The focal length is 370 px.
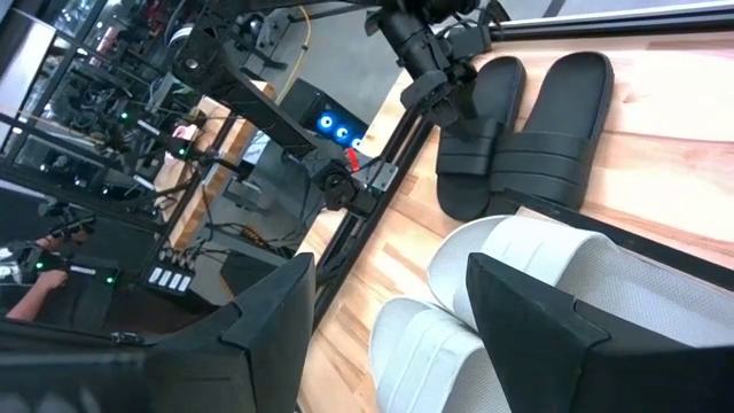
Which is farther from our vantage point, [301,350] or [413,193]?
[413,193]

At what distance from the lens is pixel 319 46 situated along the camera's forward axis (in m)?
3.821

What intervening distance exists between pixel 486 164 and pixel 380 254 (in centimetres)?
24.5

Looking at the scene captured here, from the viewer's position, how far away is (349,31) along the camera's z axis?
3.429m

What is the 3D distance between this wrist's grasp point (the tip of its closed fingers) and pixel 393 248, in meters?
0.533

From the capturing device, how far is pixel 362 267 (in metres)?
0.670

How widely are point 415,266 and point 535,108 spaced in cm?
28.6

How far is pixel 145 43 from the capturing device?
398.2cm

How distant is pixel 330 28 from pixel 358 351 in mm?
3800

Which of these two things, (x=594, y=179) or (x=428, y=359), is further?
(x=594, y=179)

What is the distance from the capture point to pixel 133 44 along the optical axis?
3923 mm

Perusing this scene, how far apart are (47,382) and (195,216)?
1655 millimetres

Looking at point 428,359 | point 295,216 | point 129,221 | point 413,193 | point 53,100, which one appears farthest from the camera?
point 53,100

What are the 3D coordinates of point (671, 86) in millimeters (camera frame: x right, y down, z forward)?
(358, -136, 429)

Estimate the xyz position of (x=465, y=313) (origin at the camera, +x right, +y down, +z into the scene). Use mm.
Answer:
(75, 81, 274)

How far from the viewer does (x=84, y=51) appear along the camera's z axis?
3.957 meters

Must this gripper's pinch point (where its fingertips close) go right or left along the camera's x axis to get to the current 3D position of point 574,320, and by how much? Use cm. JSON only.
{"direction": "right", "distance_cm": 2.7}

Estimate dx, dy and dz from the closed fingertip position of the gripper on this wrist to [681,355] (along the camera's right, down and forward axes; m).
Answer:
(0.026, -0.001, -0.067)

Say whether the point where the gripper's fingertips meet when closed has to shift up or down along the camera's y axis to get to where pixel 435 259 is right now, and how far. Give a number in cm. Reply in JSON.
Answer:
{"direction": "down", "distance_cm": 3.2}

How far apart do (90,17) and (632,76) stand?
5.141 meters

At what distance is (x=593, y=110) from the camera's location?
1.487 ft

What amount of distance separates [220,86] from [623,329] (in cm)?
50.5

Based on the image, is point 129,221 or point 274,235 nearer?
point 129,221

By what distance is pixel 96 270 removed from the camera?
1.563 metres

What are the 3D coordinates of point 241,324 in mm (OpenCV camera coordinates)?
(-22, 21, 66)

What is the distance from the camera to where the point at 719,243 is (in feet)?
1.126

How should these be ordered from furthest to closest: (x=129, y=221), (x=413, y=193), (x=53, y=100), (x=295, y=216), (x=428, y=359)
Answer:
(x=53, y=100)
(x=295, y=216)
(x=129, y=221)
(x=413, y=193)
(x=428, y=359)
